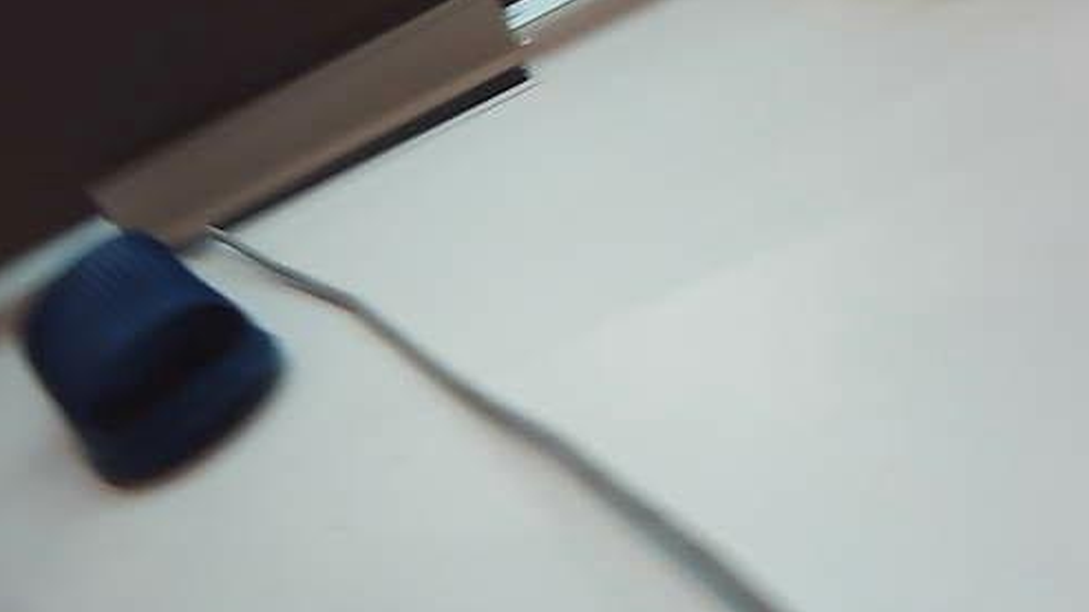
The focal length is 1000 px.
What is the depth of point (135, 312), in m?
0.52
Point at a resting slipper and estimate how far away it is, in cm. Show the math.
Pixel: (146, 354)
Opposite edges: (65, 418), (218, 291)
Size in pixels = sqrt((218 - 65)^2 + (418 - 291)^2) = 199 px
Physical size ≈ 9.9 cm
Depth = focal length * physical size / size in pixels = 1000 * 9.9 / 199 = 49.7 cm
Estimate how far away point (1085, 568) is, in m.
0.23
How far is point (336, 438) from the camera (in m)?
0.44
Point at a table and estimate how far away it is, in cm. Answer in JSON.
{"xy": [800, 334], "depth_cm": 34.4}
